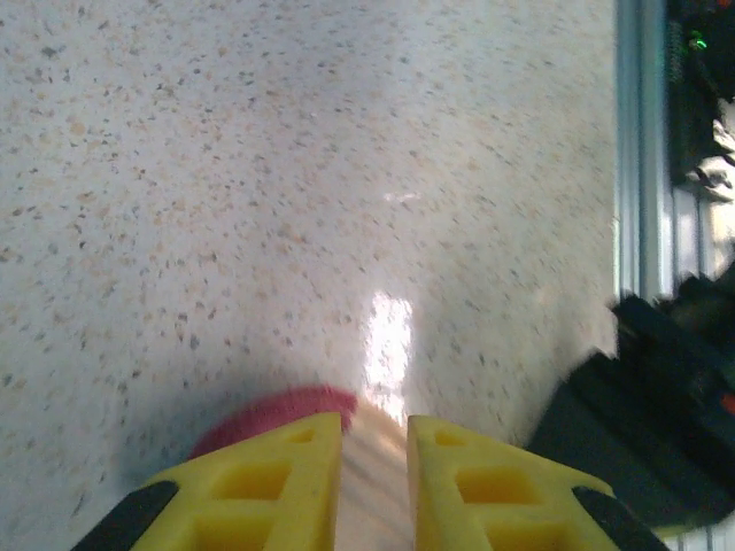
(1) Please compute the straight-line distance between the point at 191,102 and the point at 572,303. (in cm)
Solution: Approximately 21 cm.
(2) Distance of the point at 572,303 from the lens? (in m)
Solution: Approximately 0.25 m.
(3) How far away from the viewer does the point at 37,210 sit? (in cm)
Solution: Approximately 14 cm.
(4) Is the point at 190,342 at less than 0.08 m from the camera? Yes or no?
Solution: No.
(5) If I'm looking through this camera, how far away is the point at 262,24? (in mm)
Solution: Approximately 186 mm.
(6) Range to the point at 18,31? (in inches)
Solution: Approximately 6 in.
